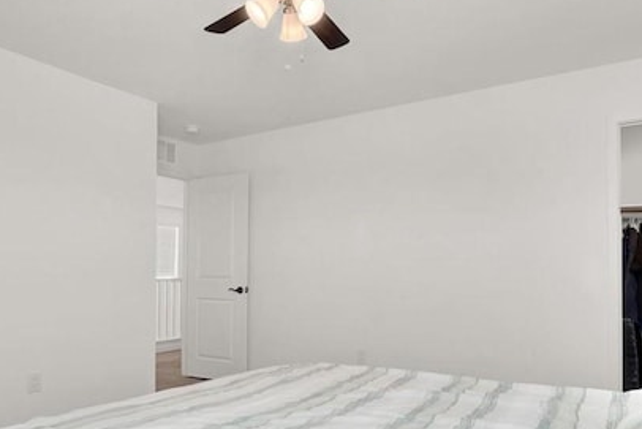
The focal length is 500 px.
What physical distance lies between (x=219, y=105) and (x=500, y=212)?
2.29 m

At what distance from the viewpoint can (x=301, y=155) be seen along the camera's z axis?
4.53 m

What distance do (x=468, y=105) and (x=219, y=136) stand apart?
237cm

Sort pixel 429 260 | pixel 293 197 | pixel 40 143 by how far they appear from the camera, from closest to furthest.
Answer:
pixel 40 143 < pixel 429 260 < pixel 293 197

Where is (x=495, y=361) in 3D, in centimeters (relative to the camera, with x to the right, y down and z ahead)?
(123, 104, 343)

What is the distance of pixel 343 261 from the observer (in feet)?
13.7

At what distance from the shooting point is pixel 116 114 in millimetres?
3684

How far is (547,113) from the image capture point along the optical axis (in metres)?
3.45

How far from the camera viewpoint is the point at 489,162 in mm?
3642

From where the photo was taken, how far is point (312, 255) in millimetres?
4352

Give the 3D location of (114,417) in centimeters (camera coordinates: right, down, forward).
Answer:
(-62, 61, 145)

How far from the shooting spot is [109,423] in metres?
1.38

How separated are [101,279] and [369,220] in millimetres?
2071

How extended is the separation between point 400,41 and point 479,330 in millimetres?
2010

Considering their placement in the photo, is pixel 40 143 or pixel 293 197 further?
pixel 293 197

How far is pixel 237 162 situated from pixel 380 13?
2.56m

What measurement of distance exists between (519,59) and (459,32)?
0.57 meters

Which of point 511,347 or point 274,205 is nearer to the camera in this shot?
point 511,347

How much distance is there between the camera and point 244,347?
4548 mm

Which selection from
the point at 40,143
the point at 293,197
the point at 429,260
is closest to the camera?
the point at 40,143

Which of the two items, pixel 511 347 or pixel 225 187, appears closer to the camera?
pixel 511 347

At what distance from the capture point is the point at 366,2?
2557 mm

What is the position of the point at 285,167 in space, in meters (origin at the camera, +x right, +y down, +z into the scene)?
(-0.33, -0.42, 4.61)
